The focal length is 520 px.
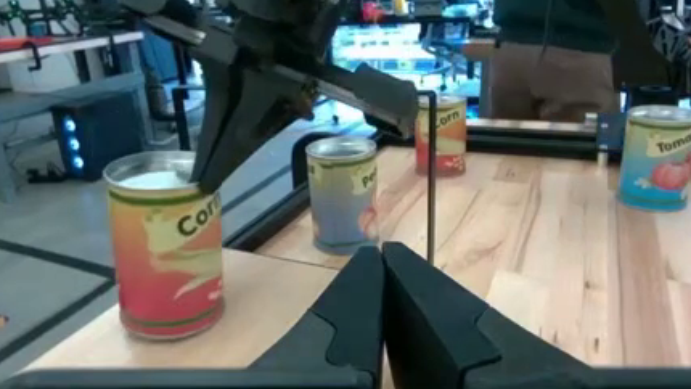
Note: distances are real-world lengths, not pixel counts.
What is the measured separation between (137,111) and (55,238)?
1.248 meters

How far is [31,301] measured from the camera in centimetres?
189.3

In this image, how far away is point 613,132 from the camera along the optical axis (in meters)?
0.716

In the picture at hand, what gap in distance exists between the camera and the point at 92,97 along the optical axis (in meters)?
3.154

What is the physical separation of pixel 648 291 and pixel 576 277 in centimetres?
5.4

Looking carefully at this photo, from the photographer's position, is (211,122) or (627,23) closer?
(211,122)

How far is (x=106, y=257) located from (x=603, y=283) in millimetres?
2145

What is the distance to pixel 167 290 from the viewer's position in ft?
1.085

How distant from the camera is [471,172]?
696 mm

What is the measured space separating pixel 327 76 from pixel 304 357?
0.244 meters

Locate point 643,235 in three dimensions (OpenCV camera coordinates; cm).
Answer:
(28.8, 3.9, 51.1)

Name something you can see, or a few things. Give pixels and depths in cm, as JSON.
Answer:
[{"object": "upright orange corn can", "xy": [166, 251], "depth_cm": 32.1}]

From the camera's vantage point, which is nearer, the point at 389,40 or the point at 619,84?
the point at 619,84

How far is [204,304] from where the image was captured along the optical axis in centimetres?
34.2

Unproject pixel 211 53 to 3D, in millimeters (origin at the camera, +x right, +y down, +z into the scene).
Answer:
(-76, -79, 288)

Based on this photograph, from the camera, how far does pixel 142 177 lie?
1.054ft

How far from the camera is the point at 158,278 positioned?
0.329 metres

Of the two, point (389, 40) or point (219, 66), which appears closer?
point (219, 66)
